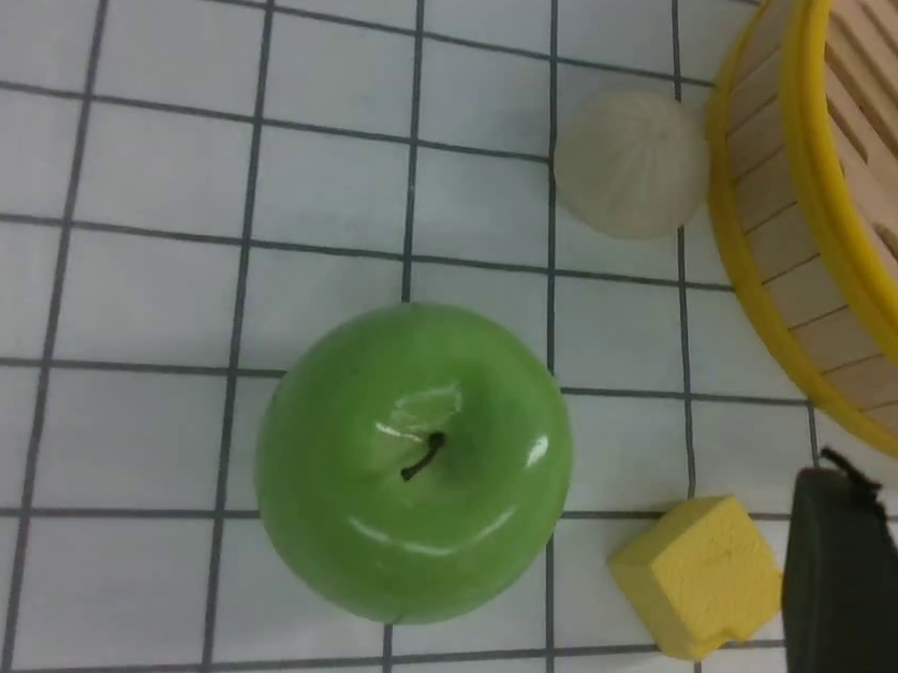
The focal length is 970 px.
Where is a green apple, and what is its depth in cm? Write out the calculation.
Location: (414, 459)
Edges: (300, 577), (527, 350)
Span in pixels = √((527 - 300)² + (577 - 350)²) = 321 px
True span ≈ 7.5 cm
Depth = focal length × true span / span in pixels = 970 × 7.5 / 321 = 22.7 cm
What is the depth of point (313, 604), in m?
0.269
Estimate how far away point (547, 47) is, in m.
0.340
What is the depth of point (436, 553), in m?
0.222
